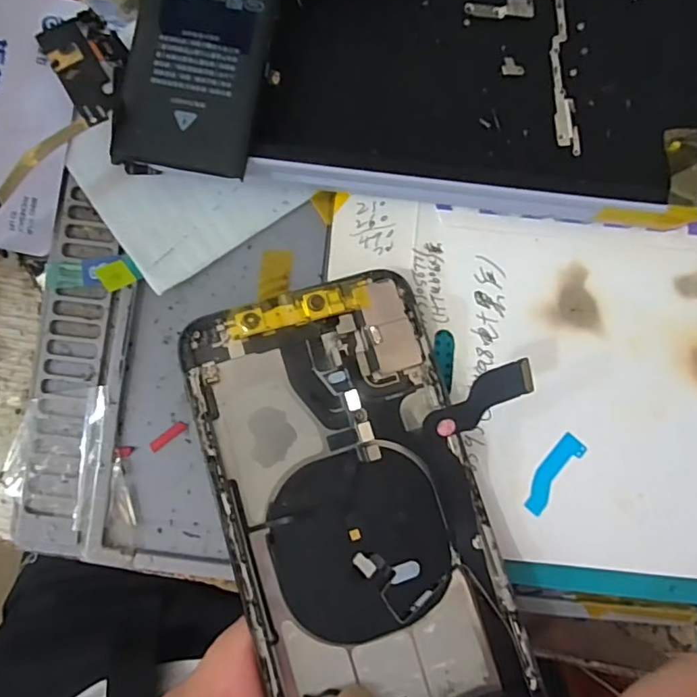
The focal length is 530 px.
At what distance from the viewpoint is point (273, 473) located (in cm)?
16.3

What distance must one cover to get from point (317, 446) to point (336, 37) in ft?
0.44

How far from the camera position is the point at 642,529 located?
0.18 metres

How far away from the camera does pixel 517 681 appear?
0.17 m

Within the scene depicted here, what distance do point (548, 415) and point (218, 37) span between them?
0.518ft

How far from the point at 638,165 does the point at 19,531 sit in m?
0.23

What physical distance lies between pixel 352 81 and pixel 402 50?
0.02 metres

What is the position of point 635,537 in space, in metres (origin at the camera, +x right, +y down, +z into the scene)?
(0.090, 0.060, 0.179)

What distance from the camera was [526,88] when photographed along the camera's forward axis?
0.587ft

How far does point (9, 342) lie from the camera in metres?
0.17

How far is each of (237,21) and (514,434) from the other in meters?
0.16

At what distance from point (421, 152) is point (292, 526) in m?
0.13

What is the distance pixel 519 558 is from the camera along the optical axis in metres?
0.17

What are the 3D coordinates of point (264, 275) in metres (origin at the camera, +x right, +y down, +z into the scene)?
(-0.029, -0.025, 0.177)

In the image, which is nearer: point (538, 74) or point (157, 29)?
point (157, 29)

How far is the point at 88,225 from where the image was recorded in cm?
17.0

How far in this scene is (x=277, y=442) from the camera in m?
0.17

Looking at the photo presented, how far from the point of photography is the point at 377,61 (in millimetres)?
174

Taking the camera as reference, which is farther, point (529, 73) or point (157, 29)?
point (529, 73)

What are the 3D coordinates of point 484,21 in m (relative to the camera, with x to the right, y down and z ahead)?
(0.045, -0.110, 0.178)
